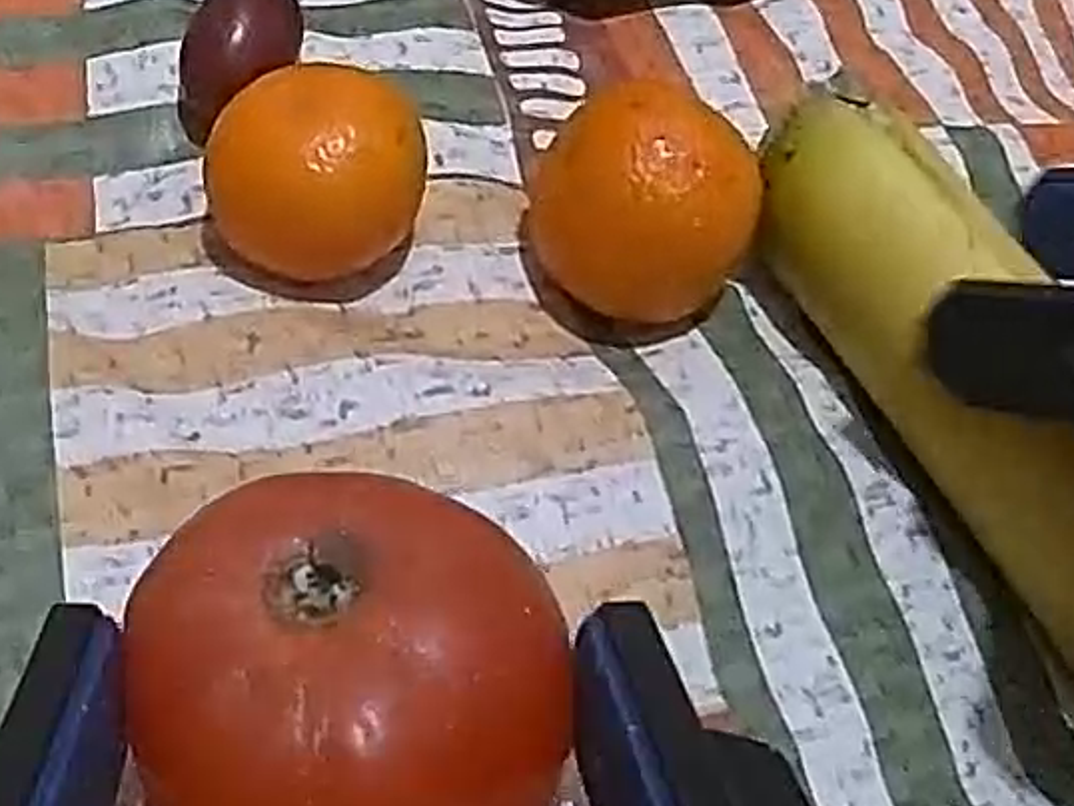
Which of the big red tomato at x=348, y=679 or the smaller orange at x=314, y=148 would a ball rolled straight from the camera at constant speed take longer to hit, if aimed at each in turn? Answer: the smaller orange
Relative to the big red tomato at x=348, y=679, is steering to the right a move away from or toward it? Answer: away from
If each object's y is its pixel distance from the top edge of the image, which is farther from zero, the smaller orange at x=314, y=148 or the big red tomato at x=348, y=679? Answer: the big red tomato
